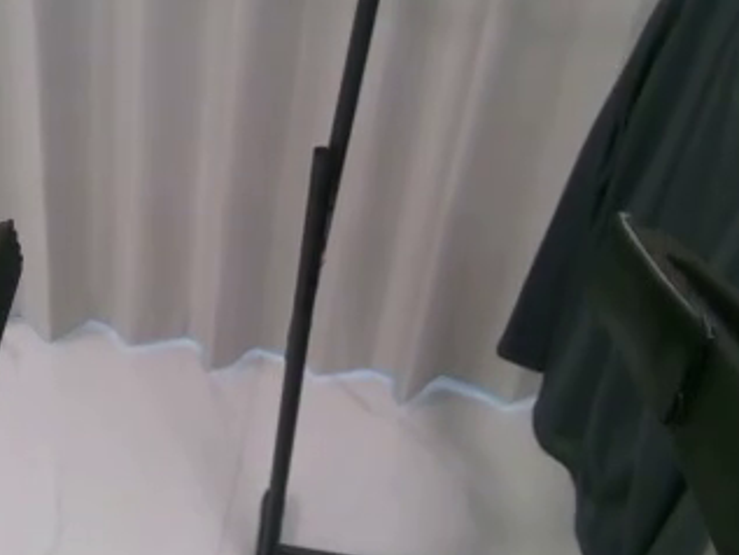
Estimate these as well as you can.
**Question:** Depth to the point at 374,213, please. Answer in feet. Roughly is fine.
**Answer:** 5

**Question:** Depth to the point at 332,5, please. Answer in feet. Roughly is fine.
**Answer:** 4

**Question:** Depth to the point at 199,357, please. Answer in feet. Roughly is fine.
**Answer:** 6

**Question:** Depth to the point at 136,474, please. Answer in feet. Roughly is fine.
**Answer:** 4

